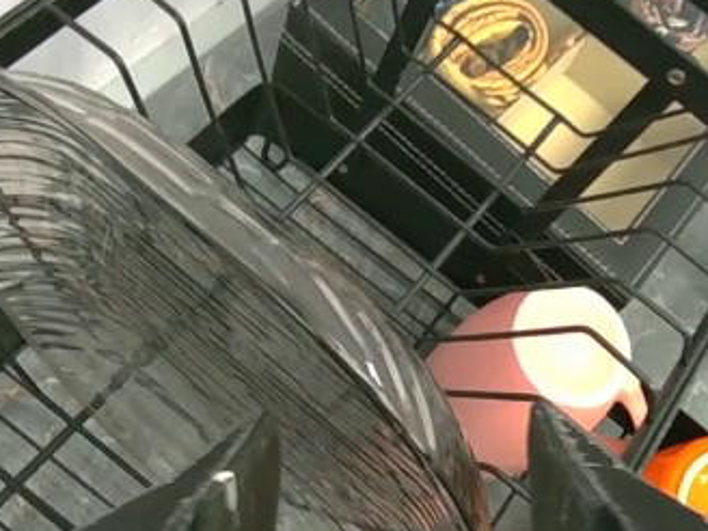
Operator: If you stretched a string from the spot at pixel [484, 169] straight to the spot at pixel [52, 400], how long would it be? In millimetres, please. Digits only.
Robot: 251
Operator: Tell me how far into the scene the spot at pixel [601, 236] sits, measured from the camera. In millimetres, please. Digits only.
Robot: 443
Operator: Could you check if the spot at pixel [227, 249] is closer to the camera than 64 millimeters?
Robot: Nope
Operator: Estimate how far from the lens the spot at pixel [484, 169] is. In millimetres, please. Digits only.
Robot: 457
Operator: Determine whether the spot at pixel [510, 454] or the spot at pixel [158, 512] is closer to the camera.
Robot: spot at pixel [158, 512]
